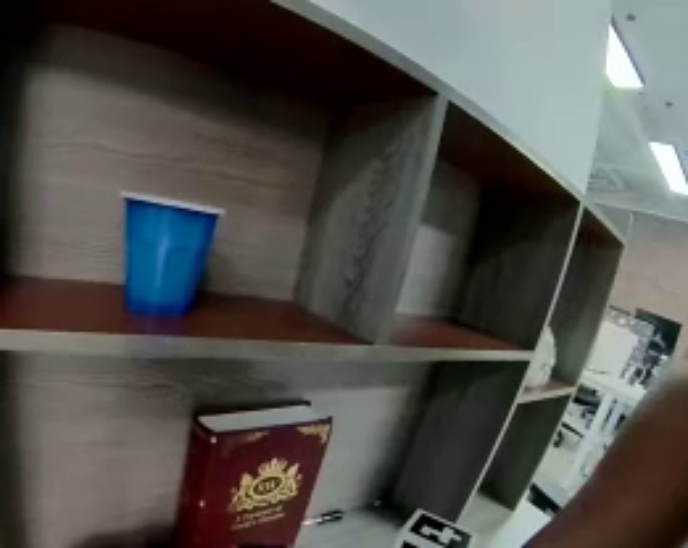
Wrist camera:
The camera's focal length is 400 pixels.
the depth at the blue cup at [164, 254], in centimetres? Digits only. 23.7
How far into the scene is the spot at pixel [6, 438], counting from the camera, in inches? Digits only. 10.2
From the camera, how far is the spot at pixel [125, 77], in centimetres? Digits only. 28.1
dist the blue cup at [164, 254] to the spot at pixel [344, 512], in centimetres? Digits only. 54.7
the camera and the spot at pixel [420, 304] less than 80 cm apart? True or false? True
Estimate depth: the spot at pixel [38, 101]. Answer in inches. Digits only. 9.6
